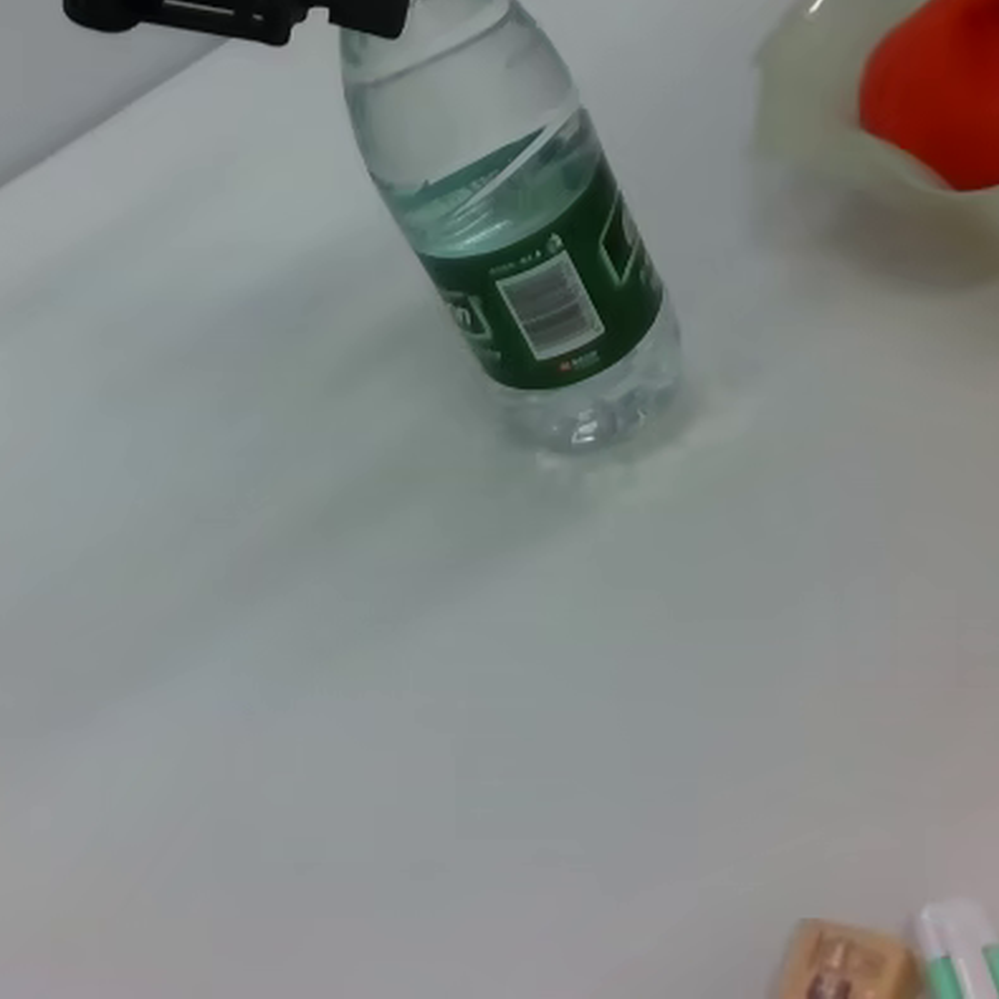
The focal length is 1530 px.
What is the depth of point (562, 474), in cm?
46.8
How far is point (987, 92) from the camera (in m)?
0.456
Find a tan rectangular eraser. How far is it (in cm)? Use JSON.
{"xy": [838, 962], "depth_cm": 29.1}
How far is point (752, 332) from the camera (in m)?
0.487
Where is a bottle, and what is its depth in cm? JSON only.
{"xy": [479, 145], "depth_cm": 42.6}
